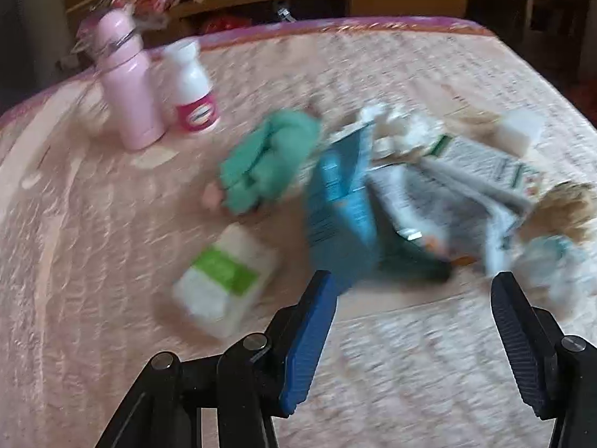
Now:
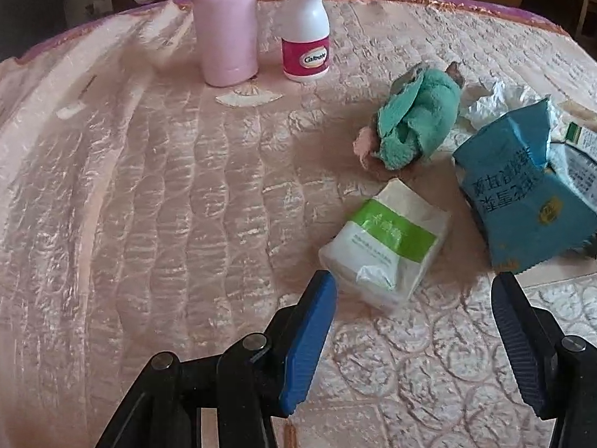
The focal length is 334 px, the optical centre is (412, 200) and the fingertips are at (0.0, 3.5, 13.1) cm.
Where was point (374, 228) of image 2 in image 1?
[210, 269]
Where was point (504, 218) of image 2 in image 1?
[323, 250]
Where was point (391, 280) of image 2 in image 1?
[219, 313]
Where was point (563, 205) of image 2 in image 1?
[346, 236]
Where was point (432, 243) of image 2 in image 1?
[256, 280]
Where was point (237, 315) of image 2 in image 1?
[129, 341]
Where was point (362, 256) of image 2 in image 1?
[197, 294]
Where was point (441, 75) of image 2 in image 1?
[290, 117]
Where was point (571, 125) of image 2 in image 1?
[439, 138]
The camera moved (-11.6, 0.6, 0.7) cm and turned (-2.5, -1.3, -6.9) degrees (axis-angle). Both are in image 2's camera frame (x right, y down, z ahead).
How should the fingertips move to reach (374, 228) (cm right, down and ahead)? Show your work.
Match in image 1: (210, 269)
Lens distortion: too large to triangulate
Depth by eye ≈ 18.8 cm
Right of the camera = (x - centre x) × depth / focal length = (374 - 412) × 18.8 / 334 = -2.1 cm
Down from the camera = (y - centre y) × depth / focal length = (228 - 200) × 18.8 / 334 = 1.6 cm
Offset = (right, down, depth) - fingertips = (-2.1, 1.6, 18.8) - (0.0, 3.5, 13.1) = (-2.1, -1.9, 5.7) cm
Between the fingers? no
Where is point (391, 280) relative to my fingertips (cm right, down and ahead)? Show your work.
Match in image 1: (219, 313)
Lens distortion: too large to triangulate
Depth by eye ≈ 17.6 cm
Right of the camera = (x - centre x) × depth / focal length = (391 - 412) × 17.6 / 334 = -1.1 cm
Down from the camera = (y - centre y) × depth / focal length = (280 - 200) × 17.6 / 334 = 4.2 cm
Offset = (right, down, depth) - fingertips = (-1.1, 4.2, 17.6) - (0.0, 3.5, 13.1) = (-1.1, 0.7, 4.5) cm
Between the fingers? no
